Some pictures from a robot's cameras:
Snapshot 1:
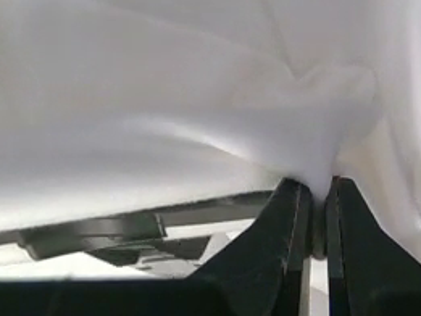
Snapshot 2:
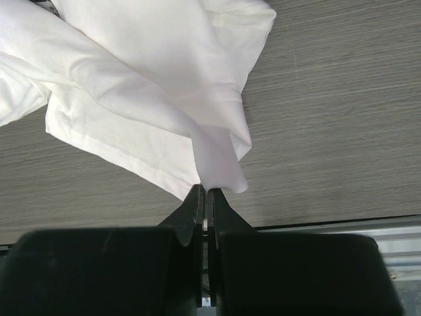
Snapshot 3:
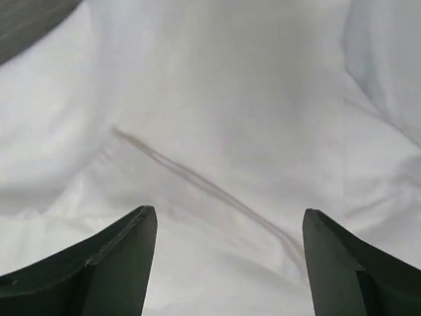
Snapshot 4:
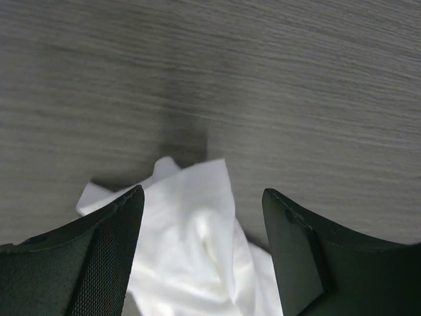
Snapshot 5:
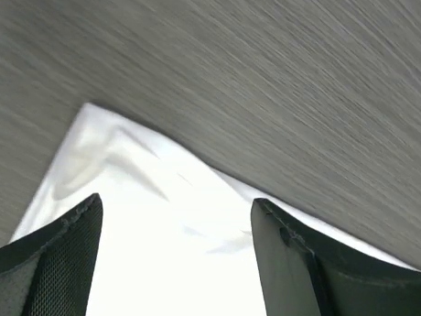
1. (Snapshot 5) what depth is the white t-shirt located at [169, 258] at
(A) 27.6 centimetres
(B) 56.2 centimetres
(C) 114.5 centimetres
(A)
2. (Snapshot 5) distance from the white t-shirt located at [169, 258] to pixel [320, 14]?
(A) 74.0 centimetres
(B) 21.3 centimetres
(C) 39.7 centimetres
(B)
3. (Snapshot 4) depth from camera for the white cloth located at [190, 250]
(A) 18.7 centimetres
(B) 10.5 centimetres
(A)
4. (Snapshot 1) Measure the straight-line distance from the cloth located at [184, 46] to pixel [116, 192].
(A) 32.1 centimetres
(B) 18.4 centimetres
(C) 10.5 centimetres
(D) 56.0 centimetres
(C)
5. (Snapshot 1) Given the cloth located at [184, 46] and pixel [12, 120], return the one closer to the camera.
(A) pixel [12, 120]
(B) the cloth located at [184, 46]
(B)
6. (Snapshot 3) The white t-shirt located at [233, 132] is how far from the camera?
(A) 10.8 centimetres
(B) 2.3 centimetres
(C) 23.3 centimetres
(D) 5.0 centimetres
(C)
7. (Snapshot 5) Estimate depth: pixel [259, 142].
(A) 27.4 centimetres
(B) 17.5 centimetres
(A)
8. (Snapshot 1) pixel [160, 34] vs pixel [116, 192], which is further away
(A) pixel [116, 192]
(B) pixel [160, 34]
(B)
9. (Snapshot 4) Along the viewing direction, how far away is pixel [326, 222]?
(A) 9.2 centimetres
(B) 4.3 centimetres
(A)
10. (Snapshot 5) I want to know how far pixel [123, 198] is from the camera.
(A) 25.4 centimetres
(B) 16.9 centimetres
(A)
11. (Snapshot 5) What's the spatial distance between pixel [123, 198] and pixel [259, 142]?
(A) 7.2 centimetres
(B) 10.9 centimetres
(B)
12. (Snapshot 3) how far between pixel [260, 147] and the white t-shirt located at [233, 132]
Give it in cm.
1.9 centimetres
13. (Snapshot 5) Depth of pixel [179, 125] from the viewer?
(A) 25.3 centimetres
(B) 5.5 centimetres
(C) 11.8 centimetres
(A)
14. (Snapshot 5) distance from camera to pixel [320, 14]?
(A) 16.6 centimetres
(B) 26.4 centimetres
(B)
